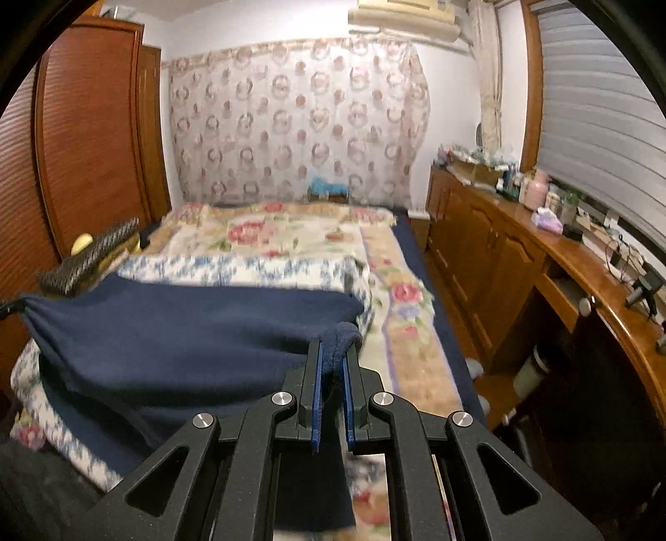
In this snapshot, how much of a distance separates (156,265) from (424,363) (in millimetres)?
664

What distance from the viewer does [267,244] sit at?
109.7 centimetres

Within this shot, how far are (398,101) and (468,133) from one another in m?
0.677

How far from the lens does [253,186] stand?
2.087 metres

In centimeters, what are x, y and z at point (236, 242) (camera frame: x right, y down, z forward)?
(-43.0, -19.1, 110.5)

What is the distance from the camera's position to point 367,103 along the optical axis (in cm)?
168.6

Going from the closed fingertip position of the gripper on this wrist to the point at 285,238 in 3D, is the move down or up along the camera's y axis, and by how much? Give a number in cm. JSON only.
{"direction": "up", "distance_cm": 24.4}

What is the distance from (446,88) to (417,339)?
210.4cm

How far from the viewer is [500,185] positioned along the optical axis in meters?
1.328

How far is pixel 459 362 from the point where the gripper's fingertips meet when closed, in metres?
0.633

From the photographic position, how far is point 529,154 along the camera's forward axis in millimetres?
1199

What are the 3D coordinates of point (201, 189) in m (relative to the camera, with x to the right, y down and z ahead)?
(-1.214, -0.884, 2.088)

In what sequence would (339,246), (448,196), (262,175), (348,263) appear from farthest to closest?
(262,175) → (448,196) → (339,246) → (348,263)

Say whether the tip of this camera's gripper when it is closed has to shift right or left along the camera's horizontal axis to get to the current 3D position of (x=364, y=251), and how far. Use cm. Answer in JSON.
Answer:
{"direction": "right", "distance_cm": 12.7}

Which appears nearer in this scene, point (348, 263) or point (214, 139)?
point (348, 263)

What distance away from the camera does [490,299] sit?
1.211 meters

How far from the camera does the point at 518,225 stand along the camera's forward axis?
3.104ft

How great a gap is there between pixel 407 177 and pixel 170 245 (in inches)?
72.06

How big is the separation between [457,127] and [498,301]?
5.151 ft

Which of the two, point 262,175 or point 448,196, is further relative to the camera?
point 262,175

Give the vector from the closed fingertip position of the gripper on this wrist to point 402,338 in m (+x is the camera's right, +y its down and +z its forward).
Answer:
(0.187, 0.110, 0.557)

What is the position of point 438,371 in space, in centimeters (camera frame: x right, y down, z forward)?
(26.6, 21.6, 59.7)

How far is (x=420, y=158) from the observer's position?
1.942m

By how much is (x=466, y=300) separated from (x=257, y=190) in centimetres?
185.7

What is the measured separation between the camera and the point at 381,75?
5.046ft

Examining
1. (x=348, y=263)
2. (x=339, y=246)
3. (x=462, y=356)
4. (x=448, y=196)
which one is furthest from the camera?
(x=448, y=196)

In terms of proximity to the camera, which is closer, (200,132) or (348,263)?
(348,263)
